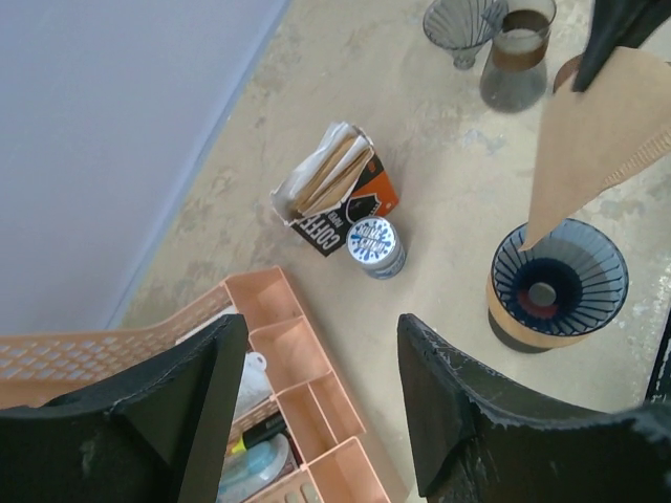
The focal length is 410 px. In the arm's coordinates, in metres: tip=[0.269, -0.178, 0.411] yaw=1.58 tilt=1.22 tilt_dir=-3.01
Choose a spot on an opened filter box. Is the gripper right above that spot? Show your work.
Opened filter box: at (336, 194)
Spot straight below the gripper: (436, 384)
Offset right in the image: about -0.085 m
Offset up in the image: about 0.213 m
Image right, in the arm's axes = (cos(yaw), sin(yaw)) = (cos(1.58), sin(1.58)) = (-0.009, 1.000)
Image up, in the arm's axes = (-sin(yaw), cos(yaw)) = (-1.000, -0.009)
Move = offset right * image right + offset up * image up = -0.085 * (-0.009, 1.000) + 0.213 * (-1.000, -0.009) = (-0.212, -0.087) m
Target = tip + move = (0.269, -0.178) + (-0.212, -0.087) = (0.057, -0.265) m
Length of the move = sqrt((-0.212)^2 + (-0.087)^2) = 0.229 m
Lined up (within 0.02 m)? 0.229 >= 0.02, so no
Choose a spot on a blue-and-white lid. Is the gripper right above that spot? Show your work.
Blue-and-white lid: at (375, 246)
Spot straight below the gripper: (436, 384)
Offset right in the image: about -0.051 m
Offset up in the image: about 0.158 m
Image right, in the arm's axes = (cos(yaw), sin(yaw)) = (cos(1.58), sin(1.58)) = (-0.009, 1.000)
Image up, in the arm's axes = (-sin(yaw), cos(yaw)) = (-1.000, -0.009)
Move = offset right * image right + offset up * image up = -0.051 * (-0.009, 1.000) + 0.158 * (-1.000, -0.009) = (-0.158, -0.052) m
Target = tip + move = (0.269, -0.178) + (-0.158, -0.052) = (0.111, -0.230) m
Length of the move = sqrt((-0.158)^2 + (-0.052)^2) = 0.166 m
Lined up (within 0.02 m)? 0.166 >= 0.02, so no
